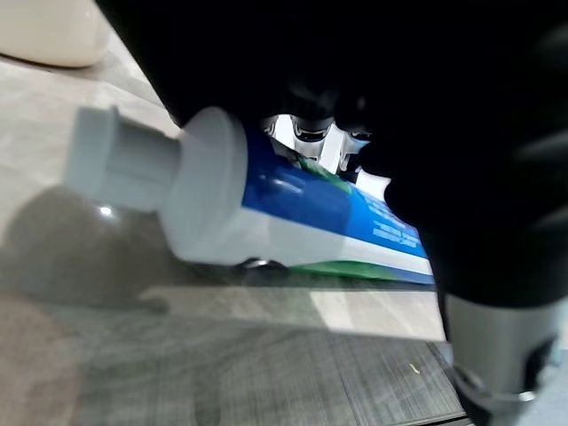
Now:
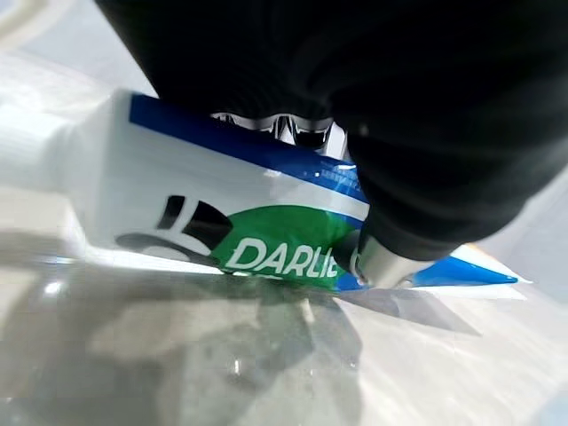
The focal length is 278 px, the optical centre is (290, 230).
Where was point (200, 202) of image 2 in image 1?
moved
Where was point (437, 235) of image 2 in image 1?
on the gripper
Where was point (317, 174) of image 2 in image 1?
moved
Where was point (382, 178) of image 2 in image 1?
on the gripper
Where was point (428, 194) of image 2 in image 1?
on the gripper
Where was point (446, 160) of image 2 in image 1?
on the gripper
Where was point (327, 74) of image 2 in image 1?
on the gripper
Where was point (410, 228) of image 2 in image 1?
on the gripper
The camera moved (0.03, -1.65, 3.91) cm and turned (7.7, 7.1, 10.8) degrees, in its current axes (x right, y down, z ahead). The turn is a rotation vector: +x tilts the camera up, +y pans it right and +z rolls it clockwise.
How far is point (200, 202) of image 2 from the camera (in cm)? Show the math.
In image 1: it moved, so can't triangulate
Depth ≈ 9.1 cm
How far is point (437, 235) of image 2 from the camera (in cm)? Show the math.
In image 1: it moves with the camera, so can't triangulate
Depth ≈ 6.9 cm
